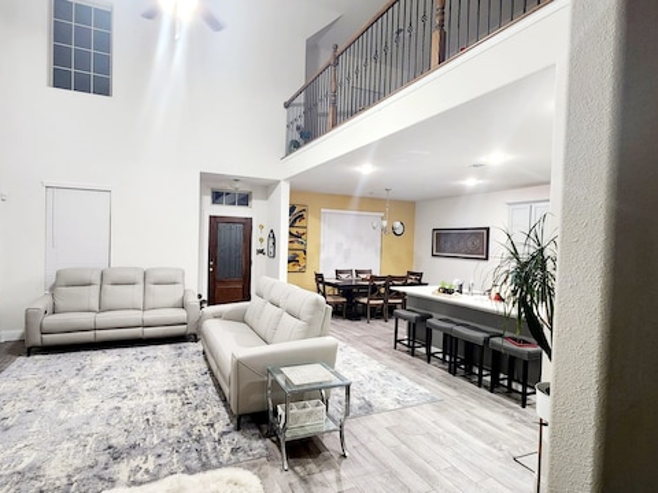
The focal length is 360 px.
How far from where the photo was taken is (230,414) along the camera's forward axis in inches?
112

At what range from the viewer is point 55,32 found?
185 inches

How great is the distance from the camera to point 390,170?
5.23 m

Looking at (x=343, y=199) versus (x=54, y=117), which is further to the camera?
(x=343, y=199)

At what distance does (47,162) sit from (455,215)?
7.27m

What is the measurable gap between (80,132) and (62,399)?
3.70 m

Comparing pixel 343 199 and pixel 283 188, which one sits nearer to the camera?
pixel 283 188

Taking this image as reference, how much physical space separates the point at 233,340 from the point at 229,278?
3.38 meters

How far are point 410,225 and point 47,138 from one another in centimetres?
726

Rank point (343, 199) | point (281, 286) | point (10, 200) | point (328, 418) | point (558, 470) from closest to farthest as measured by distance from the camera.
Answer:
1. point (558, 470)
2. point (328, 418)
3. point (281, 286)
4. point (10, 200)
5. point (343, 199)

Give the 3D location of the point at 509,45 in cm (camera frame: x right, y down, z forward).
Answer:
(116, -131, 248)

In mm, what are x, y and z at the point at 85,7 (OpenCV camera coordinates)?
(-3488, -3421, 4889)

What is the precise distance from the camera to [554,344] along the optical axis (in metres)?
1.11

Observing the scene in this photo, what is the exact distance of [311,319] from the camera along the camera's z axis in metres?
3.01

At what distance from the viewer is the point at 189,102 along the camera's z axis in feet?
18.1

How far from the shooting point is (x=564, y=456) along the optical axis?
1.07m

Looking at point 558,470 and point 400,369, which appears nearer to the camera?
point 558,470

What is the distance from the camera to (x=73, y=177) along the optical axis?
477 cm

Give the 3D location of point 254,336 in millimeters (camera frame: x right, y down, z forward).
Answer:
(-772, 915, 3630)

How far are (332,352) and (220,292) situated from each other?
4.14 m

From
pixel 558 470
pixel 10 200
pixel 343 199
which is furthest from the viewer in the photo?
pixel 343 199

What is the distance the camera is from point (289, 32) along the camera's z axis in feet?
20.7

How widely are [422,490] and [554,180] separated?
6.39ft
